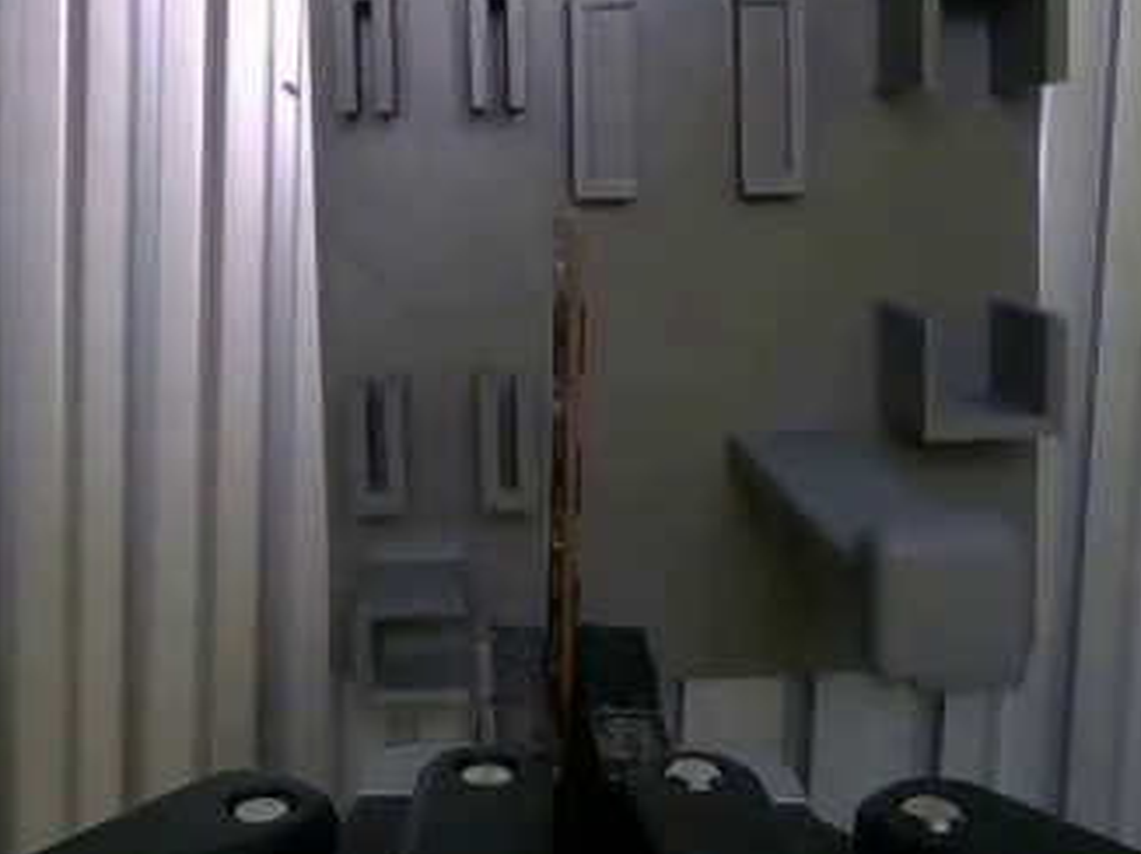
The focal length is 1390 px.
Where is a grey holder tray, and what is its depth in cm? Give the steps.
Location: (778, 127)
Endpoints: (325, 321), (1035, 304)
Apparent size = sqrt((1035 - 325)^2 + (321 - 304)^2) = 710 px
Real size ≈ 20.4 cm
Distance from the camera = focal length * real size / apparent size = 1390 * 20.4 / 710 = 39.9 cm
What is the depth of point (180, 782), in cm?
40.1
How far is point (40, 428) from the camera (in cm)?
40.3
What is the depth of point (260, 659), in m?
0.409
